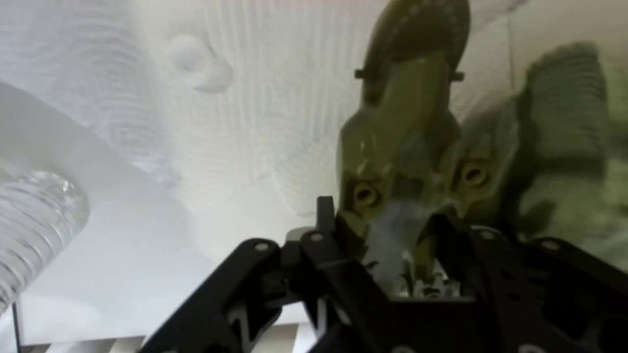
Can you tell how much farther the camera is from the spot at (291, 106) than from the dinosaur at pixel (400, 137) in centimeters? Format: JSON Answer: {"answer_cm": 8.7}
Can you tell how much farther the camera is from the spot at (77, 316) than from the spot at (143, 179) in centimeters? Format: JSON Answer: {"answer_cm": 16.0}
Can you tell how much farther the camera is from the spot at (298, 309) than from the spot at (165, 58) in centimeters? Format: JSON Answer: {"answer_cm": 15.2}
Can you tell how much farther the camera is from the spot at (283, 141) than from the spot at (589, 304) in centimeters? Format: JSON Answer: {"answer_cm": 12.8}
